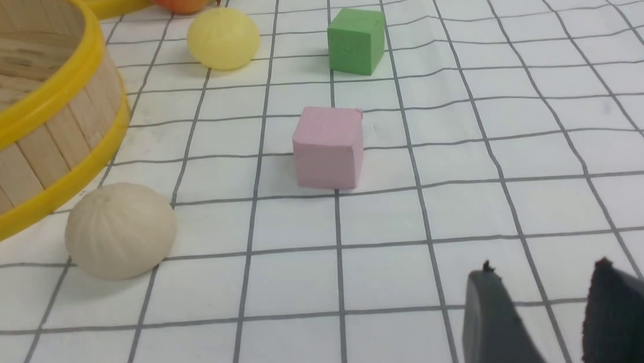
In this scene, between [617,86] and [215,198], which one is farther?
[617,86]

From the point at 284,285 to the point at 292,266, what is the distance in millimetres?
12

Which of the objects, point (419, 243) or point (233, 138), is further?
point (233, 138)

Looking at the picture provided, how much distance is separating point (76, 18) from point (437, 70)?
261 mm

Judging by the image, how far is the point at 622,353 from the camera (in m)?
0.098

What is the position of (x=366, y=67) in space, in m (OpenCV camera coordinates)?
(0.033, -0.085, 0.391)

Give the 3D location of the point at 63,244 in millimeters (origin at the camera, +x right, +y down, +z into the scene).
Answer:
(-142, 35, 297)

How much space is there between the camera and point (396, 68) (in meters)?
0.398

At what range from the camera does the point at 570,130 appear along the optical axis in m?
0.328

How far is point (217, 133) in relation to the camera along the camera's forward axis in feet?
1.177

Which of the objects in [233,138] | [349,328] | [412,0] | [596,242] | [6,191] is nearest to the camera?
[349,328]

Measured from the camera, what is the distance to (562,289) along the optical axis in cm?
24.6

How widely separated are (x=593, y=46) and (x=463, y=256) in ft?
0.755

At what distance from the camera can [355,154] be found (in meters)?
0.295

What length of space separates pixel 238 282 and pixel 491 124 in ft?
0.621

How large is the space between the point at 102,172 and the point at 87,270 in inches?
3.67

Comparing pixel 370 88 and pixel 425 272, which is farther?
pixel 370 88

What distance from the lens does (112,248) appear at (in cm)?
25.5

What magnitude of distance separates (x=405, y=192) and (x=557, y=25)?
8.91 inches

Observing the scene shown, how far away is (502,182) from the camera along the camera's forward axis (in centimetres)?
30.0

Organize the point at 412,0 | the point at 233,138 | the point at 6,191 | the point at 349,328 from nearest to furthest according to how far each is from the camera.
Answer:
the point at 349,328
the point at 6,191
the point at 233,138
the point at 412,0

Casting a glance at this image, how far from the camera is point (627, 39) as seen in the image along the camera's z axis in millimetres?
397

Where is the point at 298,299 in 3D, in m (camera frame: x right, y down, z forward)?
(-0.012, 0.057, 0.256)
